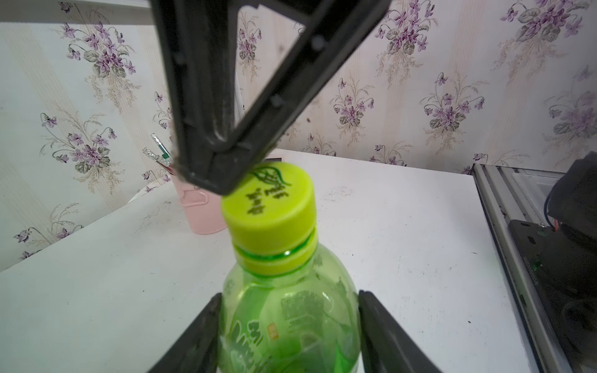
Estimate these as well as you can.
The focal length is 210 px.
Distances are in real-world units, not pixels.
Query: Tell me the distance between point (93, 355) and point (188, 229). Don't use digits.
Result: Nineteen centimetres.
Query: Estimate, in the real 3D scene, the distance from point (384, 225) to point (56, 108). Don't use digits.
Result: Sixty-five centimetres.
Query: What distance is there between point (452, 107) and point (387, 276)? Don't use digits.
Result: Forty-four centimetres.
